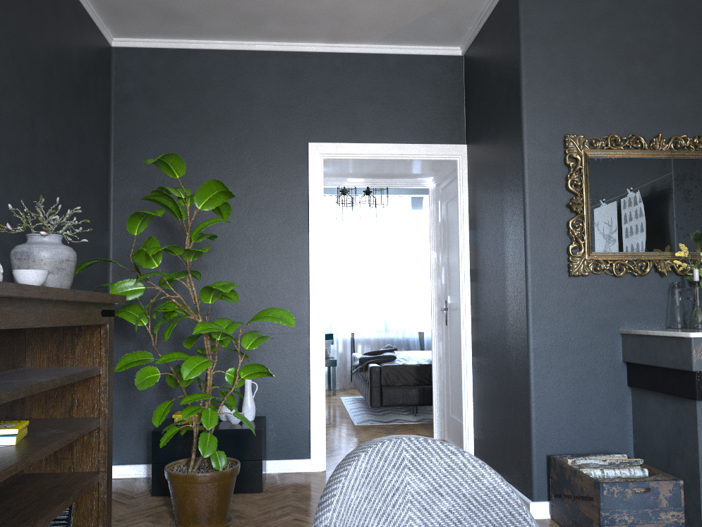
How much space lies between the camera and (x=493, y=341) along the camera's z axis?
12.8ft

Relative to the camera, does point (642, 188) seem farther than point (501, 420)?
No

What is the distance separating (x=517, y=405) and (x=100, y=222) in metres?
2.84

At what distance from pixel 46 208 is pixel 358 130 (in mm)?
2163

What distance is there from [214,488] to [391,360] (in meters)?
3.54

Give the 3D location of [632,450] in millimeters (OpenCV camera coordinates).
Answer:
(1500, 997, 3313)

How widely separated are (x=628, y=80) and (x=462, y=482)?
2949 mm

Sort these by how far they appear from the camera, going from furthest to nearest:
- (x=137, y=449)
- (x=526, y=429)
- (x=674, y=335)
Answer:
1. (x=137, y=449)
2. (x=526, y=429)
3. (x=674, y=335)

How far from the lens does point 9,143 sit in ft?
9.22

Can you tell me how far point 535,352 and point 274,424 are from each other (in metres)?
1.89

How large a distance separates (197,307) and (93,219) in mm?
1204

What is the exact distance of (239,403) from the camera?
4.26 metres

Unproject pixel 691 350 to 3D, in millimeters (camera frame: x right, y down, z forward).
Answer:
(1509, 385, 2766)

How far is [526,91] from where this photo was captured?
11.2 feet

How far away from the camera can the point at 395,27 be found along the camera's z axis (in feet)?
14.0

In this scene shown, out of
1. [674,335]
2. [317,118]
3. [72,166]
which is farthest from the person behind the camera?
[317,118]

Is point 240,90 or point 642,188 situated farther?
point 240,90

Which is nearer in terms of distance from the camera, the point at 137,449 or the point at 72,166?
the point at 72,166

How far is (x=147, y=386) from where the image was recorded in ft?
10.5

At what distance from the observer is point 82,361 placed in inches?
113

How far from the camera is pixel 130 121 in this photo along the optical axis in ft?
14.3

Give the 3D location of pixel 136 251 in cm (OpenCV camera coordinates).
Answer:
(-100, -6, 292)

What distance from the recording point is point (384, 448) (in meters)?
1.27
